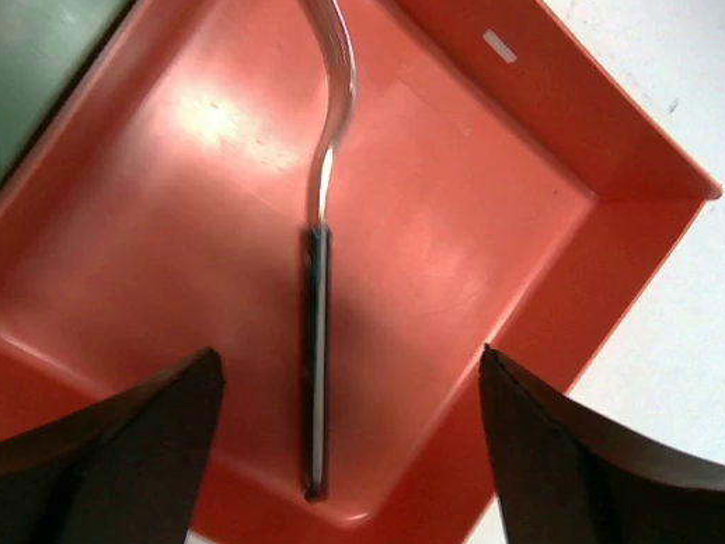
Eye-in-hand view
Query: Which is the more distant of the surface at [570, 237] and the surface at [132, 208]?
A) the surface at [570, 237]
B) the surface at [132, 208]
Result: A)
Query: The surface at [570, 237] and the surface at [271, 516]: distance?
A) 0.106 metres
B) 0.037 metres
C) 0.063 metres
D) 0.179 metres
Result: D)
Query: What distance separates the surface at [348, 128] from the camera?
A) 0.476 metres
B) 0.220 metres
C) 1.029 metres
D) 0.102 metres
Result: B)
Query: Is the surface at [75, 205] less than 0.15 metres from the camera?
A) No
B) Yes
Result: A)
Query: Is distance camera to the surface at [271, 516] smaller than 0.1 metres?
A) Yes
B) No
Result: B)
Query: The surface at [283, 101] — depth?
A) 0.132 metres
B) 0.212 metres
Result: B)
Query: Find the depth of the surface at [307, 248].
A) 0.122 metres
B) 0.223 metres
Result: B)
